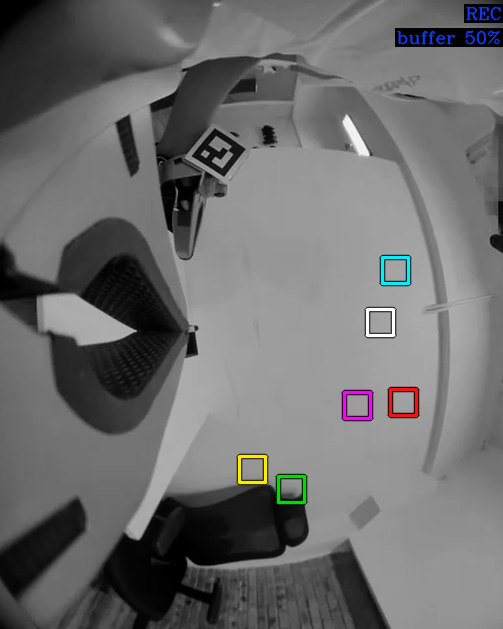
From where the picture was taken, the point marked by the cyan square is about seventy-five centimetres away.
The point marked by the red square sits seventy-two centimetres from the camera.
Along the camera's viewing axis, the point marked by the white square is seventy-four centimetres out.
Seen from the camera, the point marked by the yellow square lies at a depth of seventy-three centimetres.
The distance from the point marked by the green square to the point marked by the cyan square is one hundred thirty-four centimetres.
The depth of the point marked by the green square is seventy-one centimetres.
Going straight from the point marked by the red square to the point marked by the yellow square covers ninety-one centimetres.
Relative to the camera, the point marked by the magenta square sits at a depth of seventy-three centimetres.
